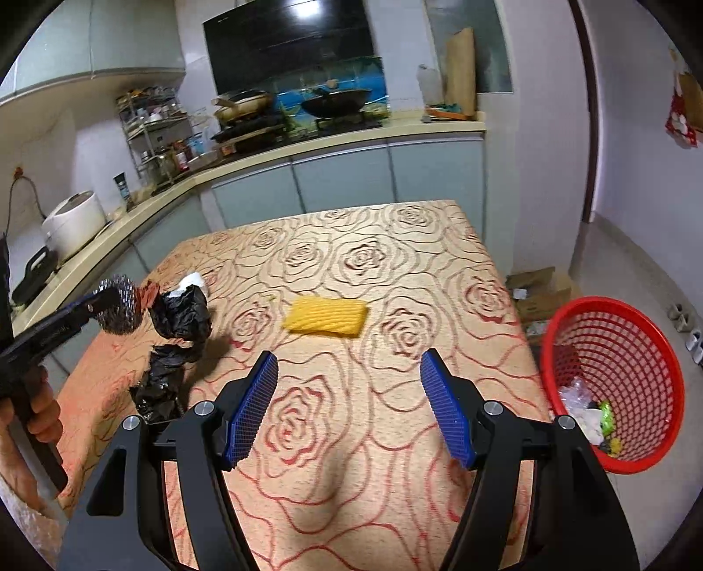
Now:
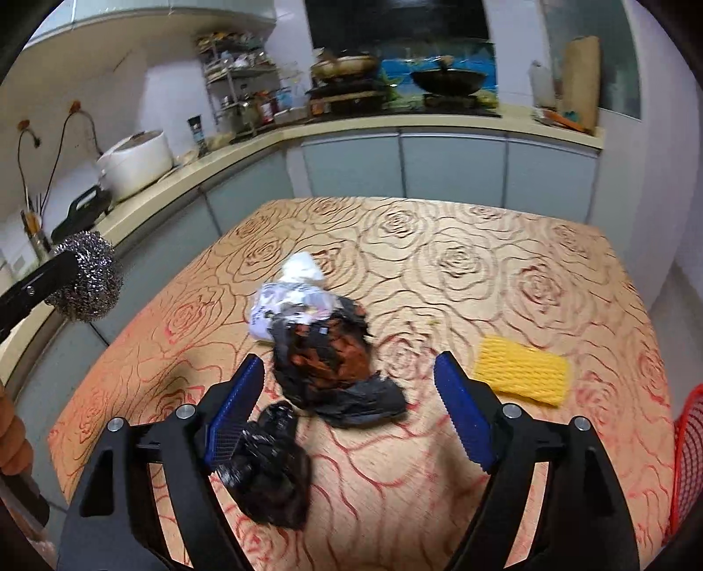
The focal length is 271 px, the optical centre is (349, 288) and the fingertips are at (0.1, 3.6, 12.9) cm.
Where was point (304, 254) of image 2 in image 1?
[196, 274]
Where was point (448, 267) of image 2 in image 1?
[291, 261]
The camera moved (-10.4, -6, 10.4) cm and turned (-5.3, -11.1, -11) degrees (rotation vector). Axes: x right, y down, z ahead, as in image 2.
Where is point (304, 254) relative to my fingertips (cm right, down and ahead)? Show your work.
Same point in image 1: (196, 274)
Lens distortion: too large to triangulate
Depth by eye ≈ 30.3 cm
Right of the camera = (x − centre x) × depth / focal length = (304 − 349) × 30.3 / 271 = -5.0 cm
Down from the camera = (y − centre y) × depth / focal length = (254 − 288) × 30.3 / 271 = -3.8 cm
Offset = (right, down, depth) − fingertips = (-5.0, -3.8, 30.3) − (0.1, 3.6, 12.9) = (-5.1, -7.4, 17.4) cm
Would closing now pinch that exact spot? no
